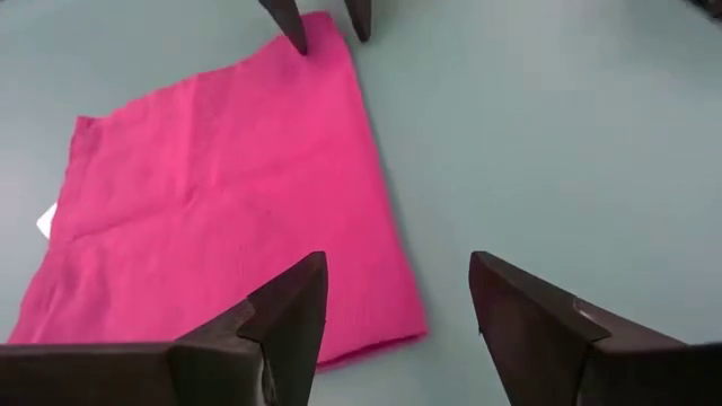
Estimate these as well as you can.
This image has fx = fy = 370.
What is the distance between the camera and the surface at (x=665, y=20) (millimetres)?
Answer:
198
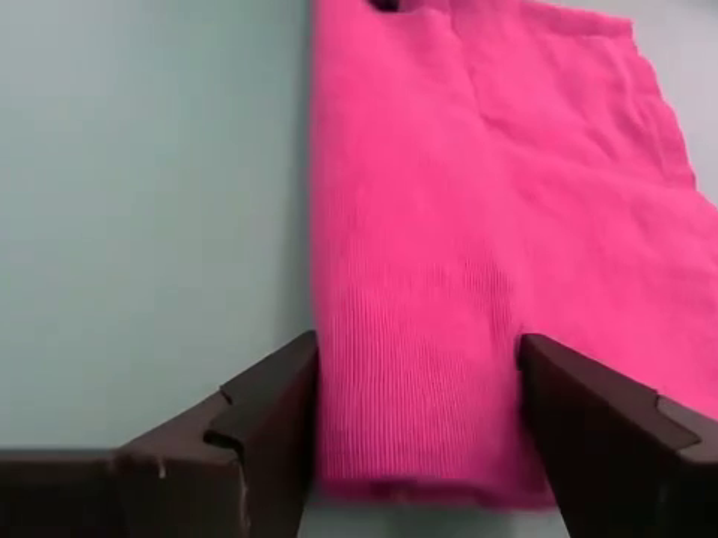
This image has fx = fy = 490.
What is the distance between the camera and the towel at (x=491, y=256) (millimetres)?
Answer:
114
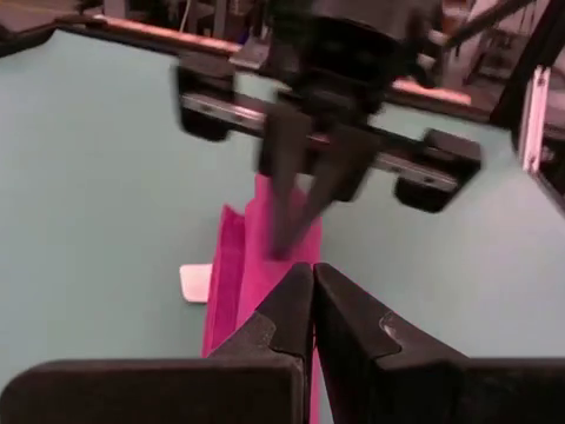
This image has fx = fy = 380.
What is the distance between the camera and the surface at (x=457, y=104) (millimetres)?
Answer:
647
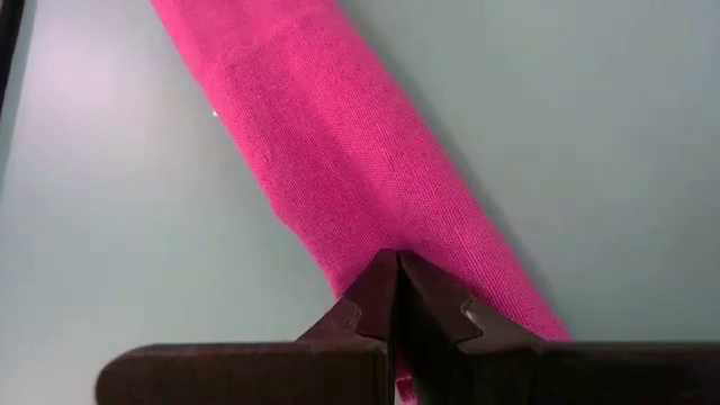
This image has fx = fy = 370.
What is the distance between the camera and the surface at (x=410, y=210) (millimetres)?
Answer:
108
